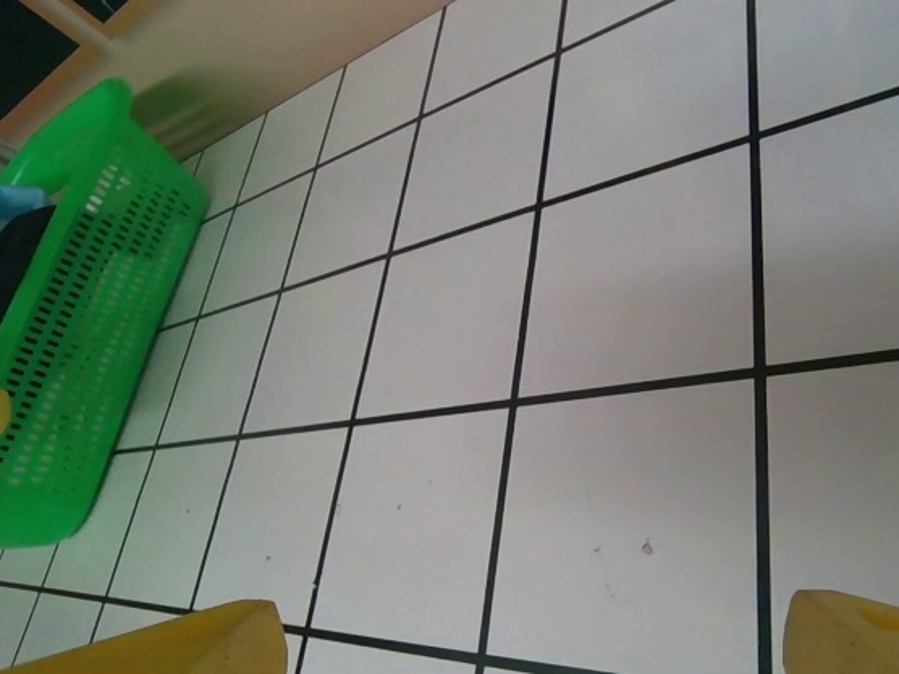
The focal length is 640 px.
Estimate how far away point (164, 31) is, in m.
0.497
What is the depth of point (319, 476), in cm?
32.1
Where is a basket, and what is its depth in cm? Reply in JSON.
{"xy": [91, 299], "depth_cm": 43.6}
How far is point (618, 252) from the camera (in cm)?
26.4
